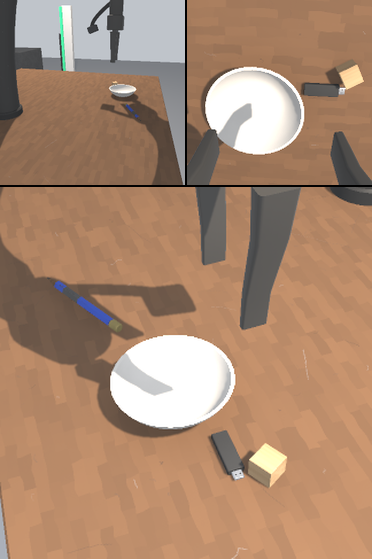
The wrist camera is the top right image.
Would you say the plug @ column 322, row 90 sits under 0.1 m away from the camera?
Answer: No
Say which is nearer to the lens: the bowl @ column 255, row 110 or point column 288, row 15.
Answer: Point column 288, row 15 is closer to the camera.
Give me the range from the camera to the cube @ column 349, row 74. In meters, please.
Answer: It's roughly 0.222 m from the lens.
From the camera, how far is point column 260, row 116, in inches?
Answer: 10.4 in, roughly.
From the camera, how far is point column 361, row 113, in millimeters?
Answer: 263 mm.
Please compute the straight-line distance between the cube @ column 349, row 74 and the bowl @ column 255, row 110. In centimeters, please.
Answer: The distance is about 11.1 cm.
